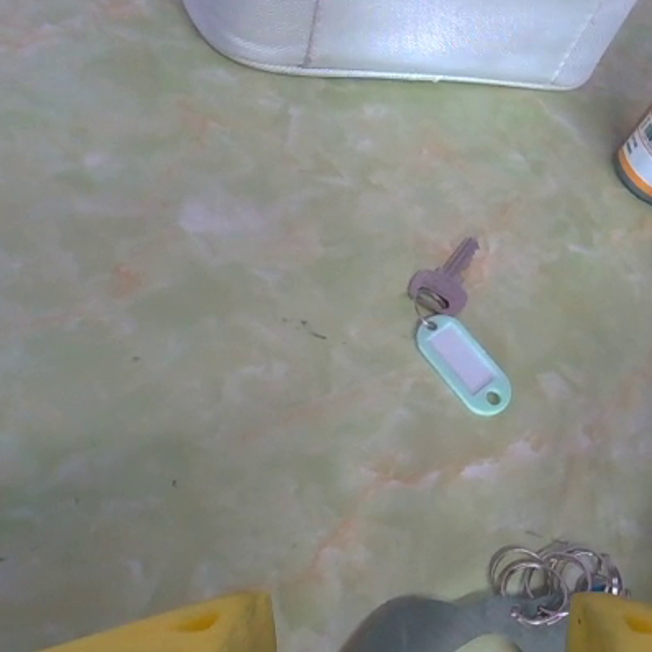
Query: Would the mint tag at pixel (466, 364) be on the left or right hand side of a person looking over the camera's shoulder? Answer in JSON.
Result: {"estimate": "right"}
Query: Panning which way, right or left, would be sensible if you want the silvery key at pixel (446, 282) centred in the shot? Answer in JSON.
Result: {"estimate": "right"}
